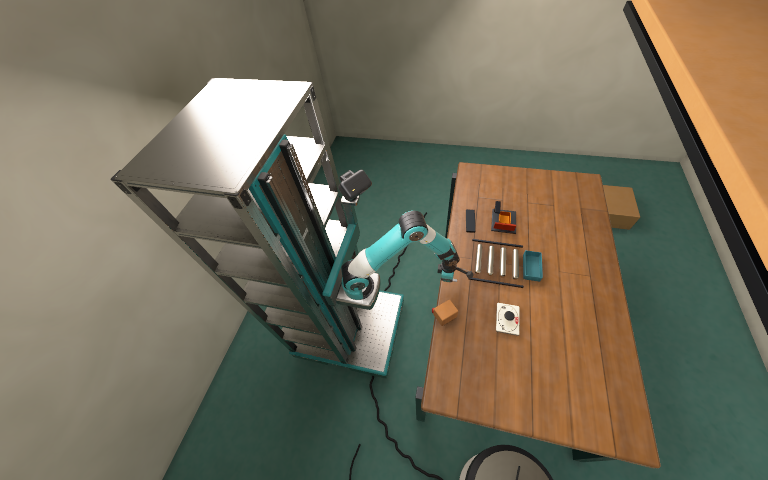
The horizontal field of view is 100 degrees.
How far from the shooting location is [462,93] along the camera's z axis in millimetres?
2914

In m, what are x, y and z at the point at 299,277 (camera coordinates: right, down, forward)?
(-0.313, 0.139, 1.196)

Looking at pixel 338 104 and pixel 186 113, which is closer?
pixel 186 113

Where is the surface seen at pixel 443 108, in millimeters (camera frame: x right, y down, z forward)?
(567, -1254, 3075)

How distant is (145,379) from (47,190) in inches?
40.58

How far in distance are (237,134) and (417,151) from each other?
8.600 feet

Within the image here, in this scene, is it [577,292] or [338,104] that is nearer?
[577,292]

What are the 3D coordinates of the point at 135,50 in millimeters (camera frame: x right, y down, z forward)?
(-1070, -816, 1389)

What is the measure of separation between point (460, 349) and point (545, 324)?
404mm

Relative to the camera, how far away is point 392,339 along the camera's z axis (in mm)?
2088

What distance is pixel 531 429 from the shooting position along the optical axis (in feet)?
4.01

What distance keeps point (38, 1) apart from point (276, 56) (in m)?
1.46

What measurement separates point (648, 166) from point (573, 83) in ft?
3.67

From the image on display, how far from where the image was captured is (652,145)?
2892 mm

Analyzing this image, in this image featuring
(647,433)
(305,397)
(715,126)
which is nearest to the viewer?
(715,126)

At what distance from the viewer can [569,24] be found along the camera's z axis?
7.623 ft

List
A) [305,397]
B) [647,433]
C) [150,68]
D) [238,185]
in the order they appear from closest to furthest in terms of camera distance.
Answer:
1. [238,185]
2. [647,433]
3. [150,68]
4. [305,397]

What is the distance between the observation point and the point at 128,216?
4.789ft

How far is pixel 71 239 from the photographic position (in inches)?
49.36

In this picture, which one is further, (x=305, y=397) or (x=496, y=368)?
(x=305, y=397)

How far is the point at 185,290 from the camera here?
1.84m

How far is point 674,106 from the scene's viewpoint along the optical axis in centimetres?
108.1

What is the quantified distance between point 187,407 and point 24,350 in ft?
3.42
